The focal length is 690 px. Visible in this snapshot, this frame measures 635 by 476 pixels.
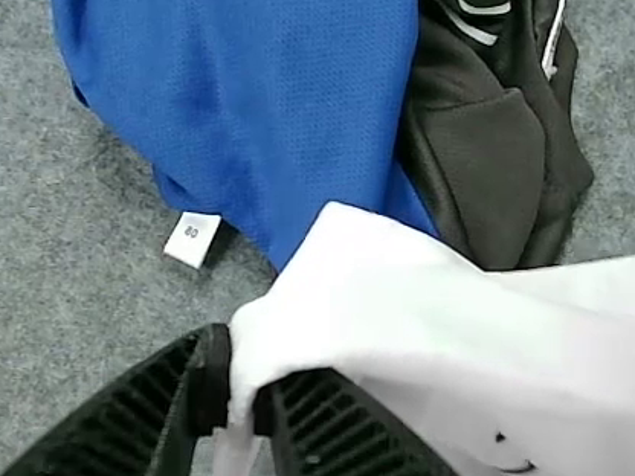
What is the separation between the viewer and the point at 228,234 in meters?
0.227

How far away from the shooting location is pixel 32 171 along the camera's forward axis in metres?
0.236

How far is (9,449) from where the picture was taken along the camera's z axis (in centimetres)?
21.5

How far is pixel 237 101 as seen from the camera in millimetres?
185

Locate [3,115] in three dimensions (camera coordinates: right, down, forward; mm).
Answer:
(-113, -44, 242)

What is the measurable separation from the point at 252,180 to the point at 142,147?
0.034 m

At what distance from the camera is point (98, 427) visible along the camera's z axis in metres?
0.098

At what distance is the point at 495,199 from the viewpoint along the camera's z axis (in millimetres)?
198

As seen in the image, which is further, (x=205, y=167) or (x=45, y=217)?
(x=45, y=217)

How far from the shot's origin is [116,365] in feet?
0.721

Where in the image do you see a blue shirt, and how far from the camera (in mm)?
(252, 73), 182 mm

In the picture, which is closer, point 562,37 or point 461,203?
point 461,203

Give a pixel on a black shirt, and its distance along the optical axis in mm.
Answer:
(480, 133), 195 mm

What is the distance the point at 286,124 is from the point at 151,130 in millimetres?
39

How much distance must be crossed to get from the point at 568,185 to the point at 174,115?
120mm

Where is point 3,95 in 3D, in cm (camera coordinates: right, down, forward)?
(-11.3, -5.2, 24.3)

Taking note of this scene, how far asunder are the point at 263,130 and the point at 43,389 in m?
0.113

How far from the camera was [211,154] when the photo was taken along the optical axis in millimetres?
189

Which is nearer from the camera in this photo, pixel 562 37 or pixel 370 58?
pixel 370 58
